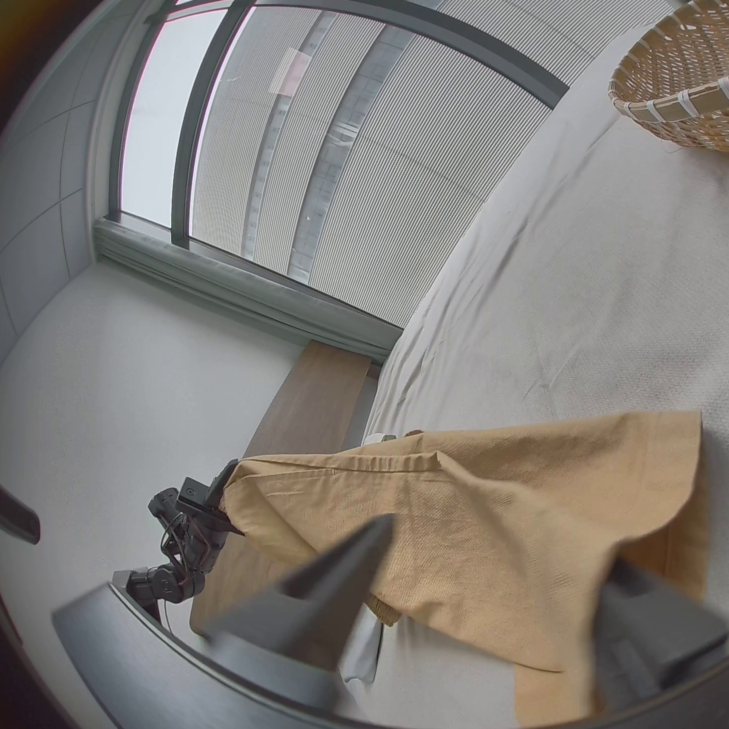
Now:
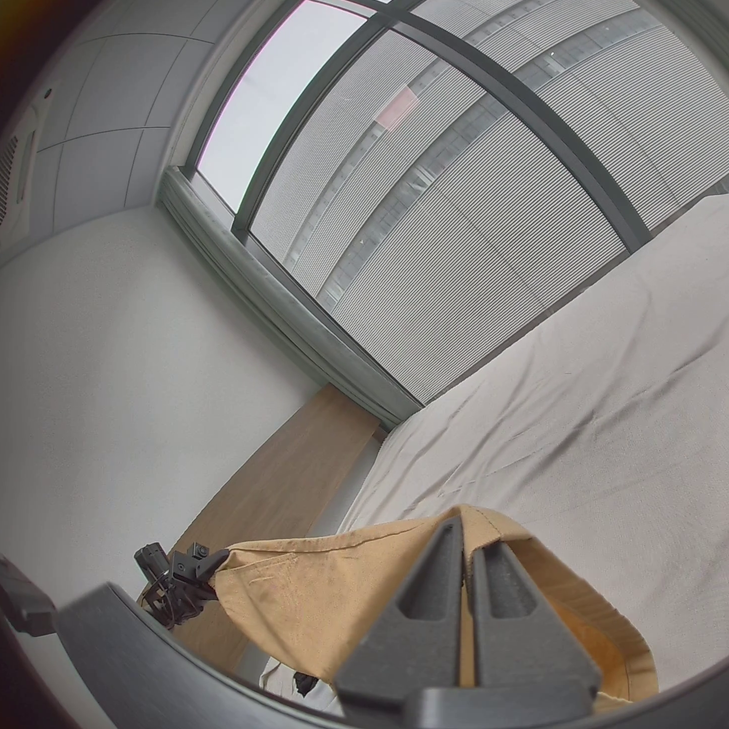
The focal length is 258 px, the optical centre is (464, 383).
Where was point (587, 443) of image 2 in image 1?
[526, 242]
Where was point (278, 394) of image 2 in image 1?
[265, 366]
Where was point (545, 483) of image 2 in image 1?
[497, 293]
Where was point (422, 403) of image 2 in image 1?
[403, 326]
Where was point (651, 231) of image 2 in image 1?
[570, 85]
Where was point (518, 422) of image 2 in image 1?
[472, 274]
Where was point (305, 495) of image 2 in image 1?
[318, 443]
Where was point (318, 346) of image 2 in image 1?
[287, 307]
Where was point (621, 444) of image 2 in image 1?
[555, 221]
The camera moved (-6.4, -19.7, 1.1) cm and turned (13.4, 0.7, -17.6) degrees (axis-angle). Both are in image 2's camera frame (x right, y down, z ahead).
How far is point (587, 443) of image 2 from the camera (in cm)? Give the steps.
In image 1: (526, 242)
Lens distortion: too large to triangulate
Depth: about 40.6 cm
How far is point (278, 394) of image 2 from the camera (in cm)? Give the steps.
In image 1: (265, 366)
Lens distortion: too large to triangulate
Depth: about 117.6 cm
